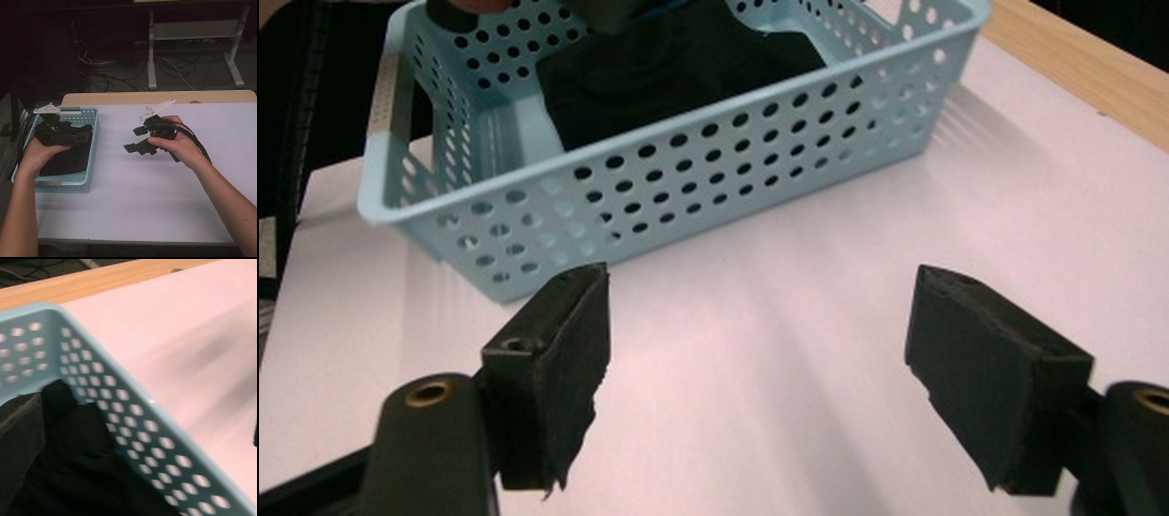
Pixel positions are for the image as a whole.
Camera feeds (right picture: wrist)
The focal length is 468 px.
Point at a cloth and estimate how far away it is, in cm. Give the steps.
Position in the image: (676, 65)
Opposite edges: (545, 99), (756, 30)
Apparent size = √((756 - 545)² + (99 - 30)²) = 222 px
Physical size ≈ 15.8 cm
Depth = focal length × physical size / apparent size = 468 × 15.8 / 222 = 33.3 cm
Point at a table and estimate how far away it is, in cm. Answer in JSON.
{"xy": [775, 356], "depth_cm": 21.9}
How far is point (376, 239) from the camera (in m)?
0.30
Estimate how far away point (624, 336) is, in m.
0.24
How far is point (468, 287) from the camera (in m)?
0.27
